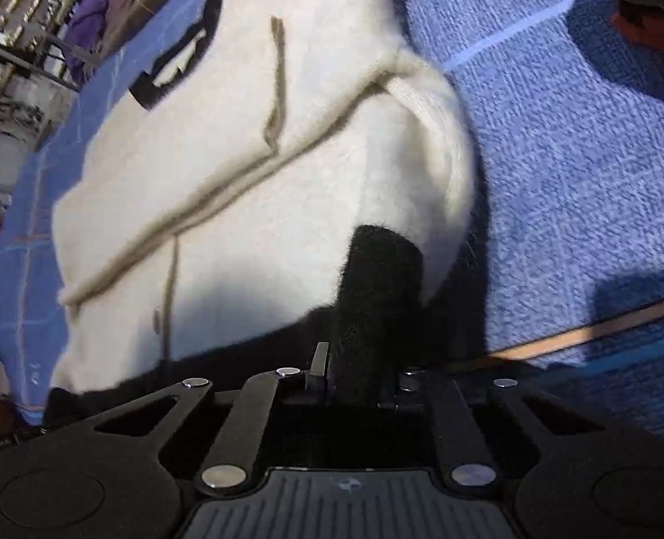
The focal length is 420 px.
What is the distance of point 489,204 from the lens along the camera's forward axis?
0.568 feet

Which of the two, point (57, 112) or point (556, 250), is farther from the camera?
point (57, 112)

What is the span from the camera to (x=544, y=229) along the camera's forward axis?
0.509ft

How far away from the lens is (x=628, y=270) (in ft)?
0.426

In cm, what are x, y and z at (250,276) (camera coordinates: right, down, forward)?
(-4.9, 0.5, 25.4)

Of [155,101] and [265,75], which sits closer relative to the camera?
[265,75]

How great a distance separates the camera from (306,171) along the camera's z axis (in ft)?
0.783

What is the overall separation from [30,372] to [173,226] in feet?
1.767

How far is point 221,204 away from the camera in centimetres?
29.0

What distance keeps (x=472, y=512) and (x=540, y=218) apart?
0.137m

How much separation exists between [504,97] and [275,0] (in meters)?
0.212

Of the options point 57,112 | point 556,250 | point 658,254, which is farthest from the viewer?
point 57,112

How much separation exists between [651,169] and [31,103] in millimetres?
4236

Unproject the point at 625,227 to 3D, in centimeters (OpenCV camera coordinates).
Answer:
(11.1, -1.5, 13.3)

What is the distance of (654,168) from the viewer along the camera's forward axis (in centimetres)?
12.7

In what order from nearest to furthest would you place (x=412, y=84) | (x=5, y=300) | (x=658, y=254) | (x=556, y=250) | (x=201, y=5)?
(x=658, y=254)
(x=556, y=250)
(x=412, y=84)
(x=201, y=5)
(x=5, y=300)

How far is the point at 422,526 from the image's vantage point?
0.155 feet

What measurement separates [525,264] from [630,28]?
117mm

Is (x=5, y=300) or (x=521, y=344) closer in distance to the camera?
(x=521, y=344)

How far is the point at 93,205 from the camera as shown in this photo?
464mm

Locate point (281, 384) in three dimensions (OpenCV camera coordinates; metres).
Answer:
(-0.011, 0.026, 0.092)

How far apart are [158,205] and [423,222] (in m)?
0.272

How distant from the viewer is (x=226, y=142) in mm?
284
